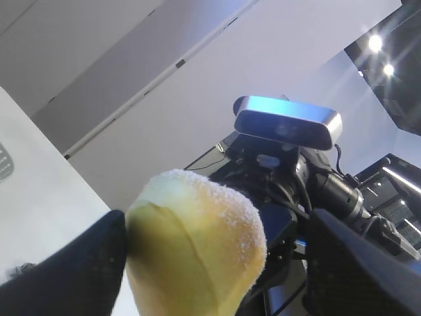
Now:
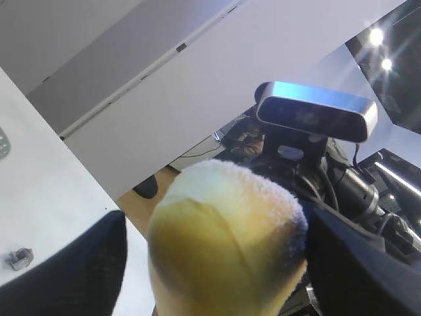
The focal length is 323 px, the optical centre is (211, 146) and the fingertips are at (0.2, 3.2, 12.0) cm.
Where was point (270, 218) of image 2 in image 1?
[221, 219]
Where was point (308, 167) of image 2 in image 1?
[284, 174]
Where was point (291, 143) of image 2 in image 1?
[268, 152]
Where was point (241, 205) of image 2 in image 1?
[194, 208]
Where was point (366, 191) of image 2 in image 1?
[349, 194]
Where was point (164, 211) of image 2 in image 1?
[131, 214]
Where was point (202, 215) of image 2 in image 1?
[160, 217]
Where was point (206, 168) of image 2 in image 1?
[168, 177]
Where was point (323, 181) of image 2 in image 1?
[298, 186]
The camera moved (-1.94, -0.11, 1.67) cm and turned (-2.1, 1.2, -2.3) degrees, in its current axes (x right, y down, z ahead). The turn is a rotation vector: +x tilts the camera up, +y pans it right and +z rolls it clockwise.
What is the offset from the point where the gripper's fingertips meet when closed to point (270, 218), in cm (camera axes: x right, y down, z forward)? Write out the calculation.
Same point in image 1: (221, 219)
Lens distortion: small
With the camera's turn undone = (221, 219) rotated by (2.1, -1.2, 2.3) degrees = (212, 207)
Parallax in x = 212 - 270 = -58 px
Pixels from centre = 212 - 211 = 1 px
Depth = (focal length * move right - pixels from centre * move ahead) / parallax = (323 * (-1.94) - 1 * 1.67) / (-58) = (-626.62 - 1.67) / (-58) = -628.29 / (-58) = 10.8 cm
Right of the camera = (x - centre x) * depth / focal length = (270 - 211) * 10.8 / 323 = 2.0 cm
Down from the camera = (y - centre y) * depth / focal length = (218 - 146) * 10.8 / 323 = 2.4 cm
From the fingertips = (right, down, depth) - fingertips = (2.0, 2.4, 10.8) - (0.2, 3.2, 12.0) = (1.8, -0.8, -1.2) cm
Would closing now pinch that exact spot? maybe
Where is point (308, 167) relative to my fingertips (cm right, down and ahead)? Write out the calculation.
Same point in image 1: (284, 174)
Lens distortion: small
With the camera's turn undone = (284, 174) rotated by (2.1, -1.2, 2.3) degrees = (276, 165)
Parallax in x = 276 - 308 = -32 px
Pixels from centre = 276 - 211 = 65 px
Depth = (focal length * move right - pixels from centre * move ahead) / parallax = (323 * (-1.94) - 65 * 1.67) / (-32) = (-626.62 - 108.55) / (-32) = -735.17 / (-32) = 23.0 cm
Right of the camera = (x - centre x) * depth / focal length = (308 - 211) * 23.0 / 323 = 6.9 cm
Down from the camera = (y - centre y) * depth / focal length = (167 - 146) * 23.0 / 323 = 1.5 cm
From the fingertips = (right, down, depth) - fingertips = (6.9, 1.5, 23.0) - (0.2, 3.2, 12.0) = (6.7, -1.7, 11.0) cm
Would closing now pinch that exact spot? no
